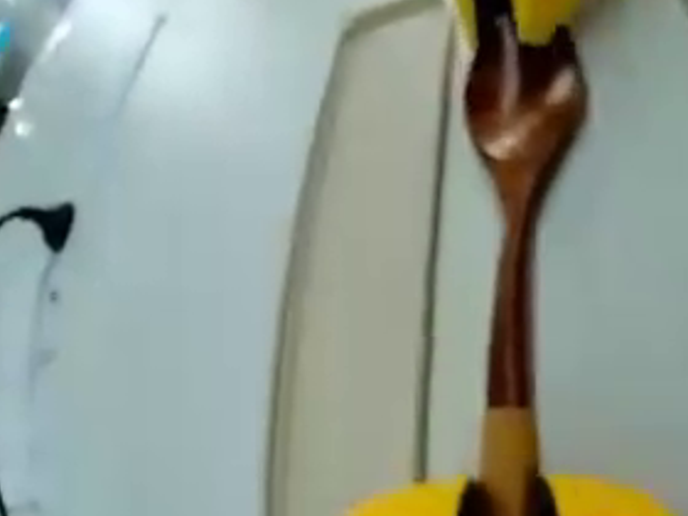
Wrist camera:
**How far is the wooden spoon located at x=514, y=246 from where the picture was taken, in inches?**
It's about 5.3 in away.

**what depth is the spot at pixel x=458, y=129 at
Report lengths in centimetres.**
Maybe 16.7 cm.

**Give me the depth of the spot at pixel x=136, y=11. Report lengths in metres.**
Looks like 0.482 m.

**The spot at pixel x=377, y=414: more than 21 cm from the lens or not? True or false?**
False.

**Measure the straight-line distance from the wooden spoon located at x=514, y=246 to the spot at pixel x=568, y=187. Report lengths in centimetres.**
Best guess: 2.5 cm.

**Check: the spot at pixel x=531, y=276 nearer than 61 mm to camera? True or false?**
False.

